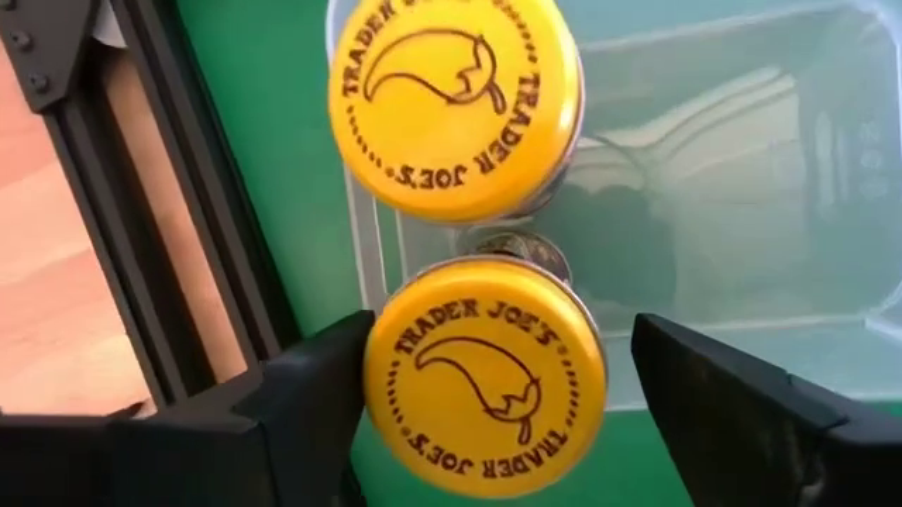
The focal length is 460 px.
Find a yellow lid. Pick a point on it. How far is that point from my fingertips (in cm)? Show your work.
Where the fingertips would meet: at (497, 337), depth ~ 11.0 cm
Yellow lid: at (484, 366), depth ~ 8.5 cm
Ahead = object depth - fingertip depth = 8.5 - 11.0 = -2.5 cm
Right of the fingertips ~ -0.5 cm
Down from the fingertips ~ 0.1 cm
Distance = sqrt(ahead**2 + right**2 + down**2) = sqrt((-2.5)**2 + (-0.5)**2 + 0.1**2) = 2.6 cm
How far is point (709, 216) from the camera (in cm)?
17.7
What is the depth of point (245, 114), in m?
0.207
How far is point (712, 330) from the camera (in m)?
0.182
